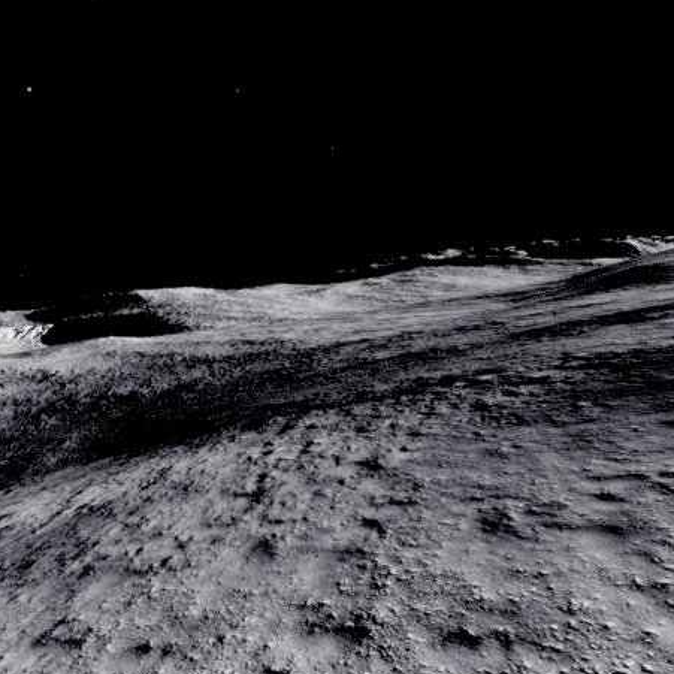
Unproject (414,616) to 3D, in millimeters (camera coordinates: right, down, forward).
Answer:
(928, 3350, 5331)

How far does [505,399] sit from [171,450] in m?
21.3

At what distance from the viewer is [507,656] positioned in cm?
428

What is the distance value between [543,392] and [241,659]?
47.0 ft

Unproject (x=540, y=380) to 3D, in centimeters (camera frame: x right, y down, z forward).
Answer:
(833, 184, 1878)

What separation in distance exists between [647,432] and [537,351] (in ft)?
56.8

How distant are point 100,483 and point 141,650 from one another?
19.9 meters

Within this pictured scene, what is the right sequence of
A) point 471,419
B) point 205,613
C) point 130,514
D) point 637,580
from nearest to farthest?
point 637,580, point 205,613, point 130,514, point 471,419

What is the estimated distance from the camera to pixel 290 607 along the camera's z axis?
20.4ft

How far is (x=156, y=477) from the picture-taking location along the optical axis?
19.8m

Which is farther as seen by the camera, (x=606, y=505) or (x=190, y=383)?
(x=190, y=383)

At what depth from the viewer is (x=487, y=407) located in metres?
16.7

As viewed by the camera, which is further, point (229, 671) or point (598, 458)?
point (598, 458)

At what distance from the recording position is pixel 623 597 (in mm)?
4755

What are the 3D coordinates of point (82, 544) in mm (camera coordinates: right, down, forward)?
(-6107, 5099, 11691)

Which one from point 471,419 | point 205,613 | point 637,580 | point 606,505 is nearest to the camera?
point 637,580

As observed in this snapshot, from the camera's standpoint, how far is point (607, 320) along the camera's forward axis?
31.1m

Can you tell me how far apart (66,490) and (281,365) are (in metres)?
42.2

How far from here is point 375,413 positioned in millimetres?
21449

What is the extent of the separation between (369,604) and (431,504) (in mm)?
3371

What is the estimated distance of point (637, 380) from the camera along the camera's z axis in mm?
14506

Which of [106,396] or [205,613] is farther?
[106,396]

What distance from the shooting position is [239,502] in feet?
39.9
